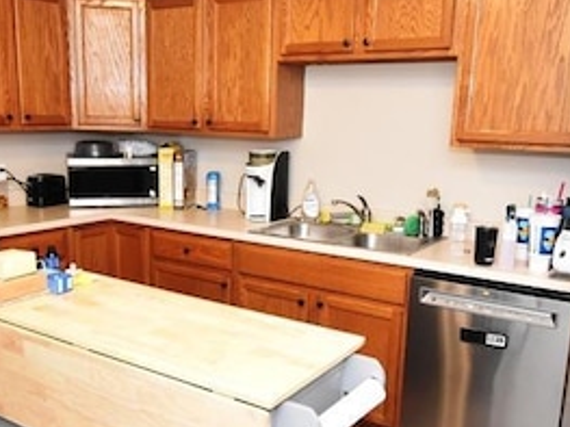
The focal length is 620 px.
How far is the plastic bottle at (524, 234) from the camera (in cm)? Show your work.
Edge pixels: (524, 206), (519, 262)
Physical size ~ 25.8 cm
Apparent size = sqrt((524 - 519)**2 + (262 - 206)**2) = 56 px
Distance = focal length * physical size / apparent size = 620 * 25.8 / 56 = 285.6 cm
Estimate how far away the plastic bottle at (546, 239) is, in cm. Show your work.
Edge pixels: (549, 197), (535, 273)
Physical size ~ 32.6 cm
Apparent size = sqrt((549 - 535)**2 + (273 - 197)**2) = 77 px
Distance = focal length * physical size / apparent size = 620 * 32.6 / 77 = 262.5 cm
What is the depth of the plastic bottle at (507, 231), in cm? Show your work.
Edge pixels: (509, 202), (504, 266)
Physical size ~ 30.3 cm
Apparent size = sqrt((509 - 504)**2 + (266 - 202)**2) = 64 px
Distance = focal length * physical size / apparent size = 620 * 30.3 / 64 = 293.5 cm
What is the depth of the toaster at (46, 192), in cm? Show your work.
Edge pixels: (24, 189), (67, 189)
Physical size ~ 27.5 cm
Apparent size = 67 - 24 = 43 px
Distance = focal length * physical size / apparent size = 620 * 27.5 / 43 = 396.5 cm
